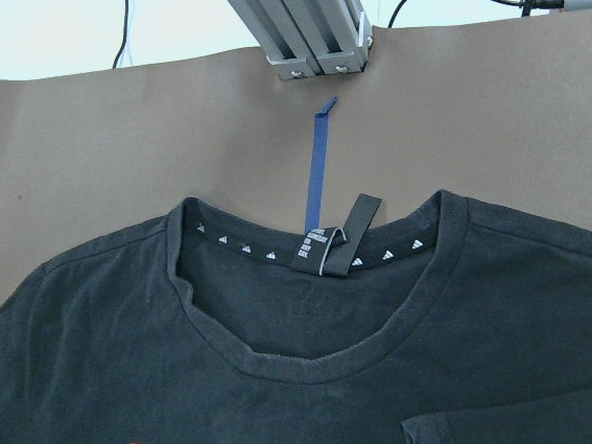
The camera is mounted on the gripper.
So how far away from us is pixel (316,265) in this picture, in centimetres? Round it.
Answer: ~31 cm
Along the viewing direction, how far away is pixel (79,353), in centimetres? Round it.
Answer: ~36 cm
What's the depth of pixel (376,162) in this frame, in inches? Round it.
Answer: ~13 in
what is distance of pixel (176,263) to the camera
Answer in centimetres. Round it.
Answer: ~35 cm
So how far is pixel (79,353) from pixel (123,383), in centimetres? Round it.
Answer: ~5 cm
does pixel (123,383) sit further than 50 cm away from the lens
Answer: nope
